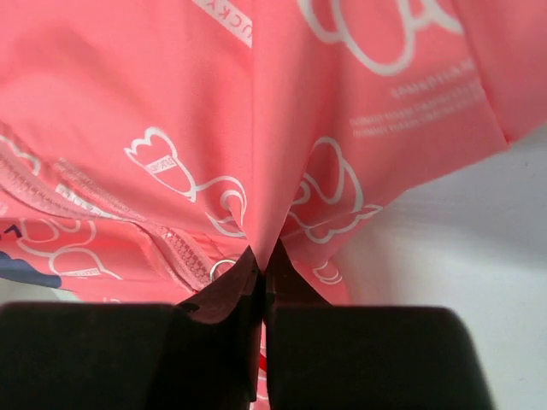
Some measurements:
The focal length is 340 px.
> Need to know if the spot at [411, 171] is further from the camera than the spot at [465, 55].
Yes
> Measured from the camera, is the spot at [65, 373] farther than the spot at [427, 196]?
No
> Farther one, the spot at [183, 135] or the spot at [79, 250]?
The spot at [79, 250]
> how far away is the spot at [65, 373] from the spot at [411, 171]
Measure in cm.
Around 13 cm
